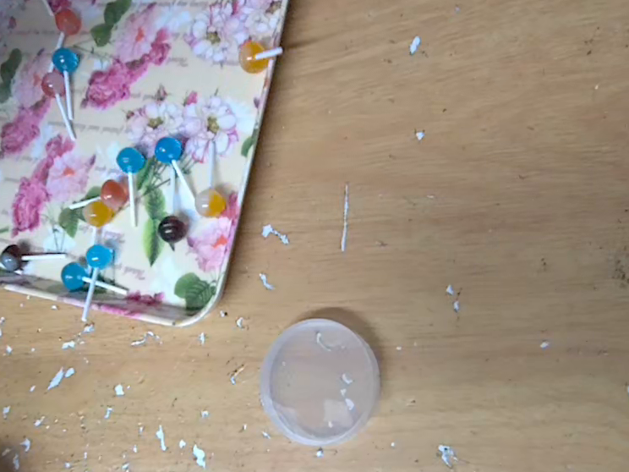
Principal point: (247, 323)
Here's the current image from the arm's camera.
**Question:** Camera-frame coordinates of the loose lid (x right, y down, z forward), in millimetres?
**Answer:** (26, 27, 268)

